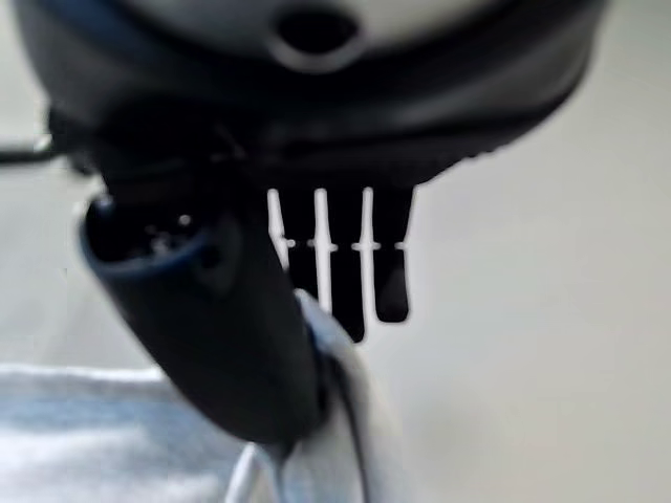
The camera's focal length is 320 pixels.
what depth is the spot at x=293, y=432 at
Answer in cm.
9.1 cm
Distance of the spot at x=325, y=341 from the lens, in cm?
10.2 cm
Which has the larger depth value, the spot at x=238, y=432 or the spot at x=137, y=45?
the spot at x=238, y=432
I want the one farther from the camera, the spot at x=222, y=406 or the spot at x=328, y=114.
the spot at x=222, y=406
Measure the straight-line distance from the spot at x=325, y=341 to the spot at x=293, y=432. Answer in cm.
2.7 cm
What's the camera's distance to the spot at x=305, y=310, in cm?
9.9 cm
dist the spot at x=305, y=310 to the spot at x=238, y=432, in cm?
3.8 cm
